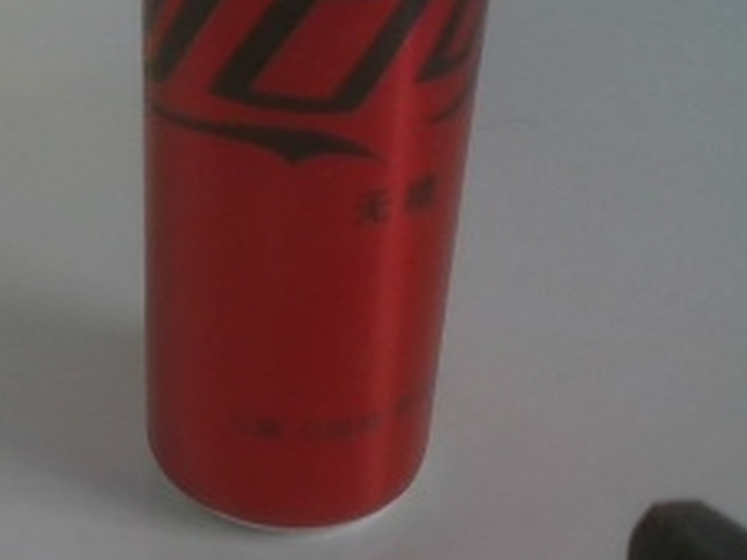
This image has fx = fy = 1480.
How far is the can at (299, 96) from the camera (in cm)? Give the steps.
Actual size ≈ 5.3 cm
Edge pixels: (145, 96), (473, 96)
Size in the image = 473 − 145 = 328 px
Depth = focal length × actual size ÷ size in the image = 1480 × 5.3 ÷ 328 = 23.9 cm
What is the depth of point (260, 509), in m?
0.278
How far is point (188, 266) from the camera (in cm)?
25.9
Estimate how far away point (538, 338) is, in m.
0.330
